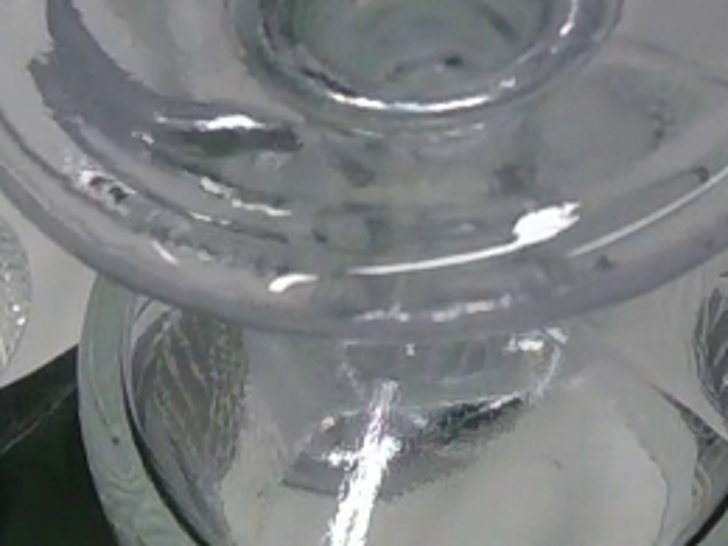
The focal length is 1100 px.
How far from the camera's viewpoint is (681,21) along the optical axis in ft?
0.28

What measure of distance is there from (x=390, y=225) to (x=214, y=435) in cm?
4.4

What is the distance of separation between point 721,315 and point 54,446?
64 mm

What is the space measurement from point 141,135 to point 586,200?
0.108ft

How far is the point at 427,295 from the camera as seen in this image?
76mm

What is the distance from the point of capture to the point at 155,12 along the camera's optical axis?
89 millimetres

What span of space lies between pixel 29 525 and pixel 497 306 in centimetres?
3.9

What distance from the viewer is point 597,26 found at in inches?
3.48

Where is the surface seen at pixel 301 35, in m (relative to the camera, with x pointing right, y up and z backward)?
(-0.005, 0.020, -0.092)

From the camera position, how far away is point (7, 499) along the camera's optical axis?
86 millimetres

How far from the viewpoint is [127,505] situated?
10.3 centimetres

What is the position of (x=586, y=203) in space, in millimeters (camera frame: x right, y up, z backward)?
(16, 5, -79)

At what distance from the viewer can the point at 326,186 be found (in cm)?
8.2

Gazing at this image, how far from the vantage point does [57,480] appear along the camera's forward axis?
9.5 cm

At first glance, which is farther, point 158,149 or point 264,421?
point 264,421

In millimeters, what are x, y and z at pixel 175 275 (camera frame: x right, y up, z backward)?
(-12, 0, -77)

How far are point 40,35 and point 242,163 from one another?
0.02 meters

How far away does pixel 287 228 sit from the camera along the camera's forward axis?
0.260 feet

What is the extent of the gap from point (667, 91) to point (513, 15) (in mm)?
16
